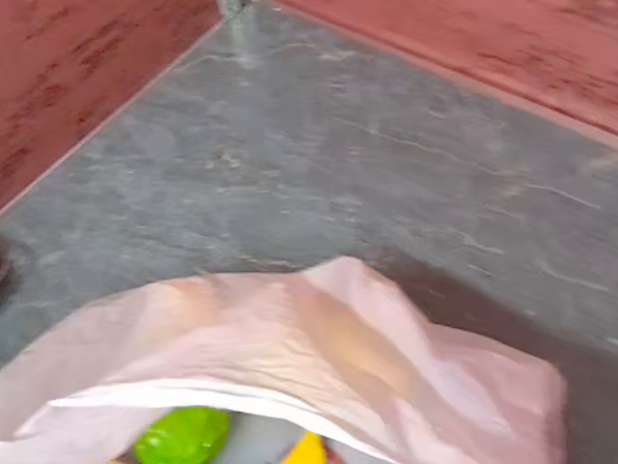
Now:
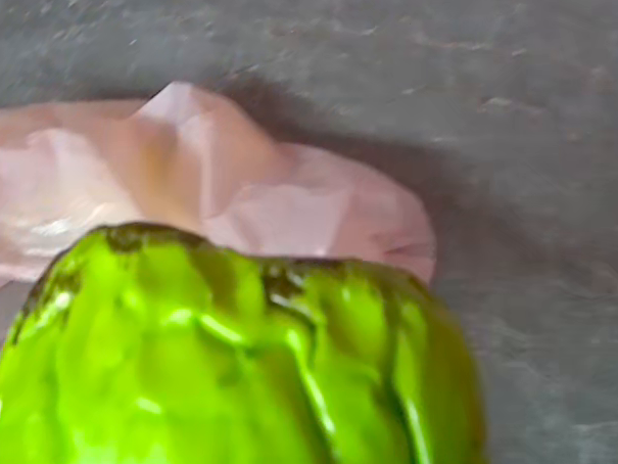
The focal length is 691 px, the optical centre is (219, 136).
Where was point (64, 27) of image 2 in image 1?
[225, 185]
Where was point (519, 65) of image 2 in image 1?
out of view
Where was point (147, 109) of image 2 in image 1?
[312, 284]
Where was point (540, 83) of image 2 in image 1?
out of view
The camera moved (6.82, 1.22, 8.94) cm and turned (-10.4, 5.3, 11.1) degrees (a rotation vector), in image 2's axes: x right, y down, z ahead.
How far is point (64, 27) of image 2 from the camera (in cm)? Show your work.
Same point in image 1: (225, 185)
Lens distortion: small
With the camera's turn undone = (225, 185) rotated by (10.4, -5.3, -11.1) degrees = (158, 64)
Parallax in x = 158 - 64 = 94 px
Pixels from centre = 158 - 219 = -61 px
Depth = (focal length * move right - pixels from centre * move ahead) / parallax = (691 * 6.82 - (-61) * 8.94) / 94 = (4712.62 - (-545.34)) / 94 = 5257.96 / 94 = 55.9 cm
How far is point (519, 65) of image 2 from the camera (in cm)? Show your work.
Same point in image 1: out of view, so can't triangulate
Depth: about 44.2 cm
